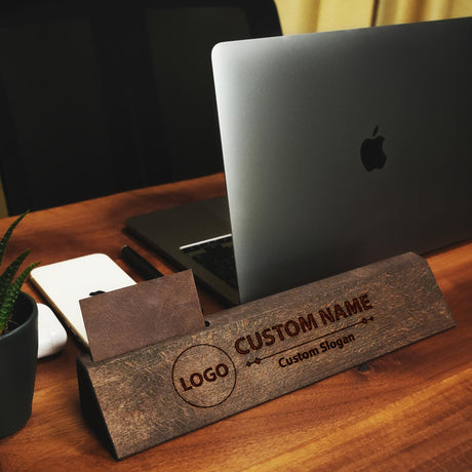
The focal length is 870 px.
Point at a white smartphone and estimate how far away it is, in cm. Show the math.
Pixel: (78, 285)
Edge pixels: (46, 299), (120, 267)
Size in pixels = sqrt((120 - 46)^2 + (299 - 267)^2) = 81 px
Physical size ≈ 7.0 cm
Depth = focal length * physical size / size in pixels = 870 * 7.0 / 81 = 75.2 cm
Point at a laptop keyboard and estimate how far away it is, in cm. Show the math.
Pixel: (215, 258)
Edge pixels: (195, 243), (237, 282)
Size in pixels = sqrt((237 - 195)^2 + (282 - 243)^2) = 57 px
Physical size ≈ 5.3 cm
Depth = focal length * physical size / size in pixels = 870 * 5.3 / 57 = 80.9 cm
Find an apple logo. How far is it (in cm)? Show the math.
Pixel: (372, 152)
Edge pixels: (371, 170), (376, 126)
Size in pixels = sqrt((376 - 371)^2 + (170 - 126)^2) = 44 px
Physical size ≈ 3.7 cm
Depth = focal length * physical size / size in pixels = 870 * 3.7 / 44 = 73.2 cm
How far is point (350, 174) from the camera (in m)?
0.714
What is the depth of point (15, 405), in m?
0.580
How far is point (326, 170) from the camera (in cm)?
70.0
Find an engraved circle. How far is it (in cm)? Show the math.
Pixel: (203, 376)
Edge pixels: (180, 354), (228, 397)
Size in pixels = sqrt((228 - 180)^2 + (397 - 354)^2) = 64 px
Physical size ≈ 4.4 cm
Depth = focal length * physical size / size in pixels = 870 * 4.4 / 64 = 59.8 cm
